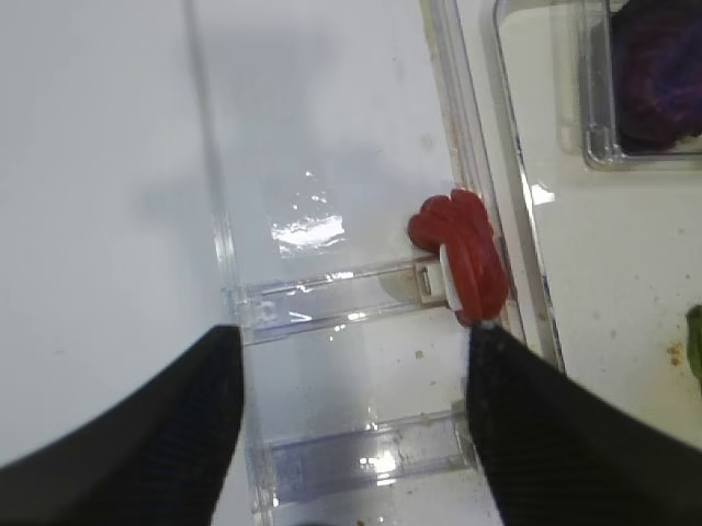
The end effector points straight at the dark purple cabbage leaf at pixel (656, 33) after shifting 19 centimetres to the right and 7 centimetres up.
Moving straight along its axis, the tool tip reaches the level of the dark purple cabbage leaf at pixel (656, 33) after 26 centimetres.
